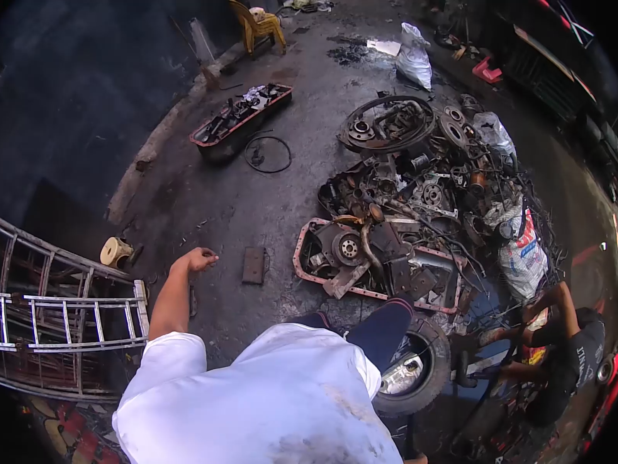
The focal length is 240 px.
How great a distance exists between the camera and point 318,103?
2.140m

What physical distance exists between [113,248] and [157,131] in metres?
1.453

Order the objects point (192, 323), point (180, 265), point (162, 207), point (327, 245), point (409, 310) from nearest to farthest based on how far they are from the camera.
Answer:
point (180, 265) → point (409, 310) → point (327, 245) → point (192, 323) → point (162, 207)

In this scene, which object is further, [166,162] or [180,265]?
[166,162]

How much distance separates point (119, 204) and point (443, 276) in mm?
3018

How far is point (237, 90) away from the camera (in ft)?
7.712

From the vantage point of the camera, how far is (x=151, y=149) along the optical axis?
2101 millimetres

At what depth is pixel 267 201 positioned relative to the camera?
5.946 feet

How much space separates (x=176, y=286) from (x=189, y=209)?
1684mm

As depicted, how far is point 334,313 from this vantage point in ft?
4.964

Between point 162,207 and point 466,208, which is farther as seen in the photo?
point 162,207

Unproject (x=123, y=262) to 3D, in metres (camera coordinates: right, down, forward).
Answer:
(-1.715, 0.277, 1.688)

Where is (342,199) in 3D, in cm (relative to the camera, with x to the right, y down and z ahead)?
(22.0, -21.6, 156.3)

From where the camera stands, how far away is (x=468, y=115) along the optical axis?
1947 mm

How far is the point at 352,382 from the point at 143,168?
2663mm

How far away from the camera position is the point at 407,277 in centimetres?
125.3

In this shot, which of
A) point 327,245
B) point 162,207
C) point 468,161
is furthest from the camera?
point 162,207

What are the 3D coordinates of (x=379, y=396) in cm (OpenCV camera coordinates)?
(43.1, 94.6, 109.5)

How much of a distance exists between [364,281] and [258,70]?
2.658 metres

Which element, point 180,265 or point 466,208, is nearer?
point 180,265

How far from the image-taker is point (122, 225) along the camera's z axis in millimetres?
1894

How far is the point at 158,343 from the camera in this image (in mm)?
252

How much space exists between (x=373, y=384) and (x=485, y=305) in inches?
57.32
